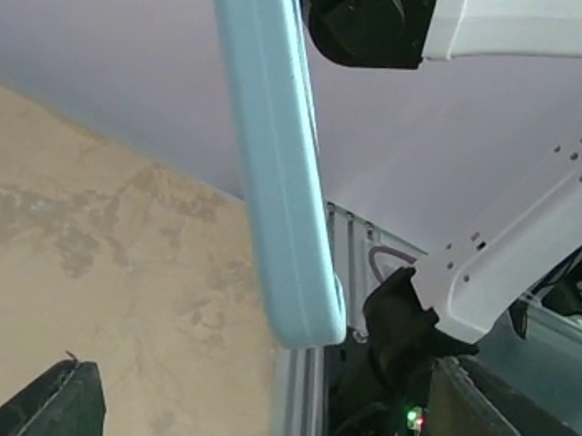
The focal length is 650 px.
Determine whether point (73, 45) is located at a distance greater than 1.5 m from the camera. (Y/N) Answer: N
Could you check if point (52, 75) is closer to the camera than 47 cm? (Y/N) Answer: N
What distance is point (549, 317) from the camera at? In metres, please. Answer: Somewhere near 0.957 m.
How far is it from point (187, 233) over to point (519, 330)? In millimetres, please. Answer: Somewhere around 469 mm.
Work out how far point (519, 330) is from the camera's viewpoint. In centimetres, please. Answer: The depth is 87.6 cm.
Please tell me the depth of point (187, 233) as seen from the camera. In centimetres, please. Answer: Somewhere near 68.1 cm.
